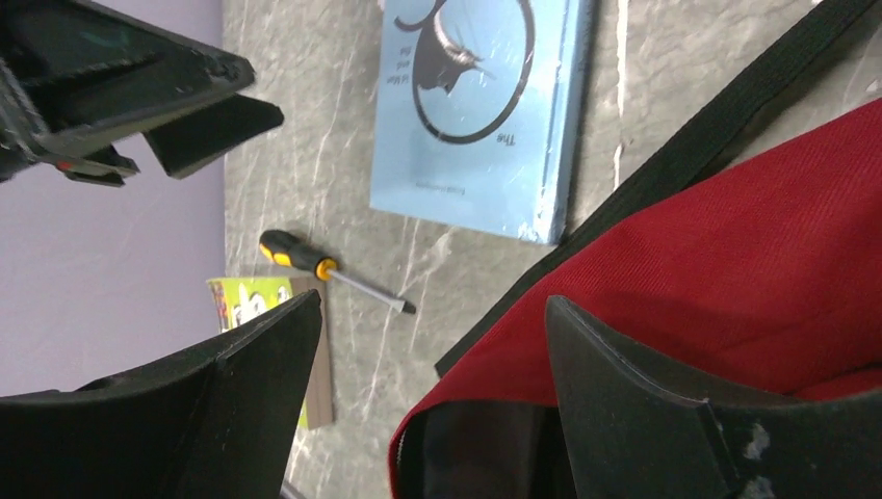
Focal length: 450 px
To reach the light blue book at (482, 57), the hand has to go right.
Horizontally, the yellow-and-black screwdriver is offset from the gripper to the left.
The black strap appears at a camera distance of 18.3 centimetres.
Measured against the claw, the black strap lies right.
